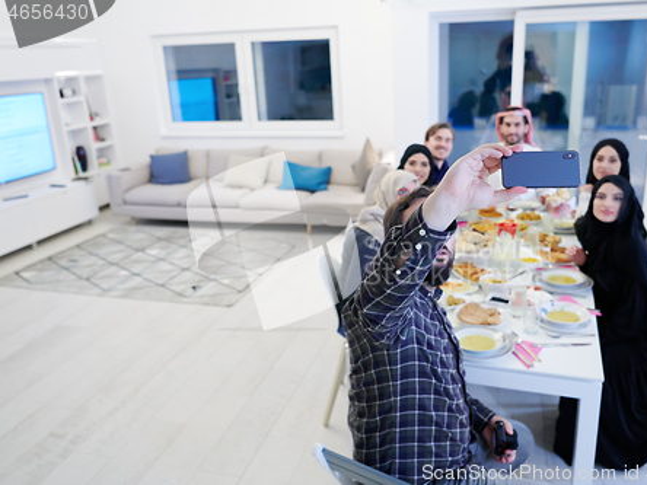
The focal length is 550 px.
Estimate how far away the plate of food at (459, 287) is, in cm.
227.1
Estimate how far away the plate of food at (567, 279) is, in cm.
238.1
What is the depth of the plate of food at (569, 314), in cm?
202.3
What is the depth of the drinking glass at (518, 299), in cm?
206.4
